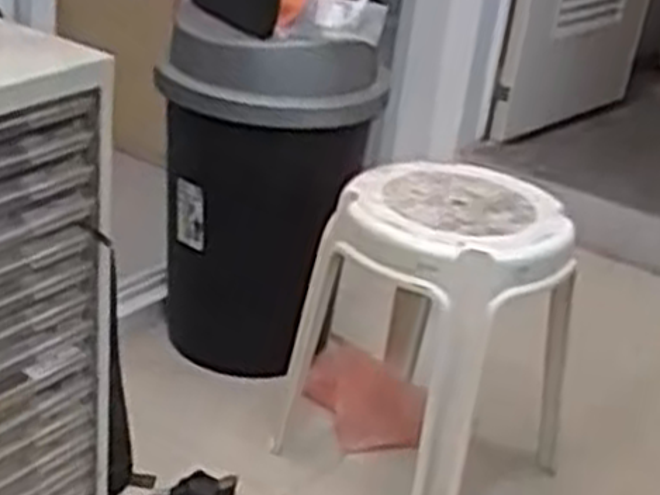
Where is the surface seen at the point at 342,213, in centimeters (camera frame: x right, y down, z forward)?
(1.8, -5.0, 165.9)

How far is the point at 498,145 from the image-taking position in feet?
9.56

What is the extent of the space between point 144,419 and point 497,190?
26.63 inches

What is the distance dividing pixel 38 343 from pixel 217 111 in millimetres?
582

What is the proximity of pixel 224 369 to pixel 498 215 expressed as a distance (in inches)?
26.32

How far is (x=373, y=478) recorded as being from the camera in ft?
5.80

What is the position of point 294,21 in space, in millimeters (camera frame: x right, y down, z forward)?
(-57, -360, 1828)

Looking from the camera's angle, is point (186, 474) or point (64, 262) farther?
point (186, 474)

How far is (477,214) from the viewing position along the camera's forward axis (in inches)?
62.96

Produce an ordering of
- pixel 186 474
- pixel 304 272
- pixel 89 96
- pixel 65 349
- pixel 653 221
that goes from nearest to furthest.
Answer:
pixel 89 96
pixel 65 349
pixel 186 474
pixel 304 272
pixel 653 221

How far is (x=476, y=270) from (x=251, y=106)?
17.74 inches

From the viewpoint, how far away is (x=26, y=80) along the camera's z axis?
110.6cm

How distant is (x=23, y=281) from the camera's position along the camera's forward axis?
1236 mm

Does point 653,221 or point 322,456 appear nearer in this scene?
point 322,456

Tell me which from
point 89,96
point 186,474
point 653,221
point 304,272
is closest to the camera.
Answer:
point 89,96

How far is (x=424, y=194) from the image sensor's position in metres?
1.62

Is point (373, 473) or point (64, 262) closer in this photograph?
point (64, 262)

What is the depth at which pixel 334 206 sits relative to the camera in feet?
5.53

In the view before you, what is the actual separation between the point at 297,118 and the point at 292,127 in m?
0.02

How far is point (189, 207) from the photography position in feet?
6.21

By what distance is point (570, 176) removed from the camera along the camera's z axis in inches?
103.83

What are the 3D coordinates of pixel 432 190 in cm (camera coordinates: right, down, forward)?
(14.5, -8.0, 163.2)

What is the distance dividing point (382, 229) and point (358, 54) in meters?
0.33
